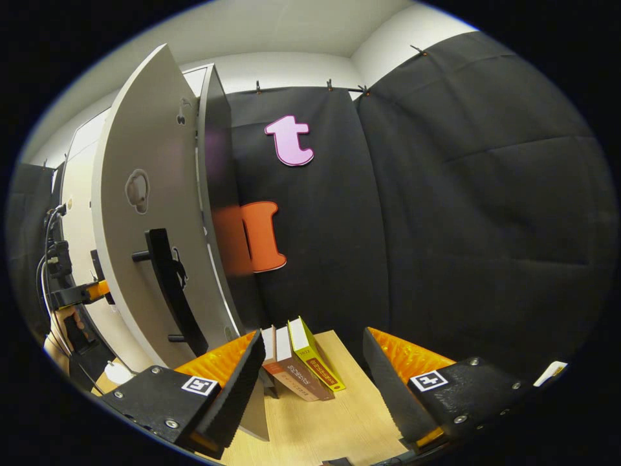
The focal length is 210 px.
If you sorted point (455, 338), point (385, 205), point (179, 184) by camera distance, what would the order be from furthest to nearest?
point (385, 205)
point (455, 338)
point (179, 184)

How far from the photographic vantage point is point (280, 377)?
152 mm

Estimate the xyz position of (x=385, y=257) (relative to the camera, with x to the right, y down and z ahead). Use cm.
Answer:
(15.9, 5.7, 41.3)

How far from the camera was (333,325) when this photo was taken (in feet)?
1.270

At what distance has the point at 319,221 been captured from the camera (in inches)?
14.50

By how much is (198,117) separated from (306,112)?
28.6cm

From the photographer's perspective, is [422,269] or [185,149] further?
[422,269]

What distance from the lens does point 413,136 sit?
300 mm

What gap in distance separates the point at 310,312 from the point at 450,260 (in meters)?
0.273

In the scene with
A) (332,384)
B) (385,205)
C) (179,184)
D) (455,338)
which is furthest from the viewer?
(385,205)

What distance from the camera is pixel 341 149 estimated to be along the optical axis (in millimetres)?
379

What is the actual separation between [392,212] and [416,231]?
6.7 cm

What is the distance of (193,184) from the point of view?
135mm

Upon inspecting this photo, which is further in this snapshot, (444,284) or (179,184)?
(444,284)

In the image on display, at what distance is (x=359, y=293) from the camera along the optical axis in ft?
1.314

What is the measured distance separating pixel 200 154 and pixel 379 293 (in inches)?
16.68

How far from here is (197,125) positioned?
0.448ft

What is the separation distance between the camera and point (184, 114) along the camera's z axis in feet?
0.373

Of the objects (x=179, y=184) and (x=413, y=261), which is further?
(x=413, y=261)

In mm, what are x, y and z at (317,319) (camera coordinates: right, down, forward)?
(13, 192, 374)

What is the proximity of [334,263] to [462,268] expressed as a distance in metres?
0.229

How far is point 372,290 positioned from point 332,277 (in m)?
0.104

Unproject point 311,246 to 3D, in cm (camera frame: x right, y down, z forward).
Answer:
(0.2, 2.7, 36.5)
